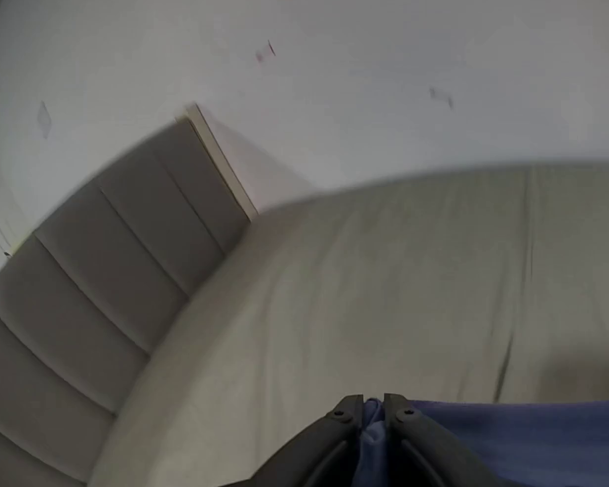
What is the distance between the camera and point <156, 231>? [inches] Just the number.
23.1

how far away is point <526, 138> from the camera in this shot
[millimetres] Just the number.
429

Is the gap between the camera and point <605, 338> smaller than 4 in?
No

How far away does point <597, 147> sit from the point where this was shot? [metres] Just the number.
0.341

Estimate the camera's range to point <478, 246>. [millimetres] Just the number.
326

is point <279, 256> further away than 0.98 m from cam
No

